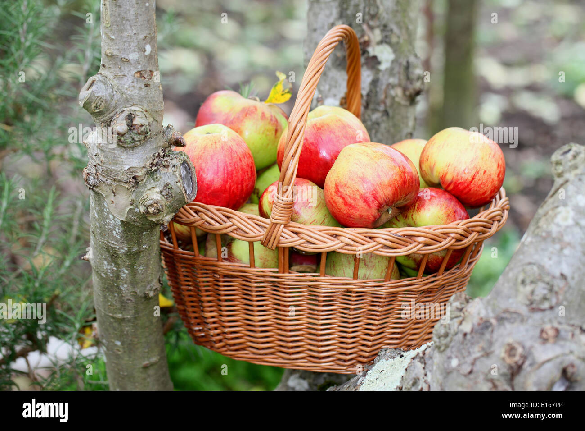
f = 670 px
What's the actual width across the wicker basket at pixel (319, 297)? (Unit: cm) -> I'd put it at 31 centimetres.
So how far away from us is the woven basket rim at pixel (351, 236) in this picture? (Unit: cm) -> Estimated at 55 centimetres.
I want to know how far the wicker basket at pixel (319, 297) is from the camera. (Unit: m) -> The depth is 0.58 metres.
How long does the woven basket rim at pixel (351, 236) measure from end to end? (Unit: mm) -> Looks like 273 millimetres.
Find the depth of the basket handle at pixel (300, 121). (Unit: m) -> 0.55 metres or so.
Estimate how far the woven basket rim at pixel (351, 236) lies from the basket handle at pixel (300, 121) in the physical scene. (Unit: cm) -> 10 centimetres
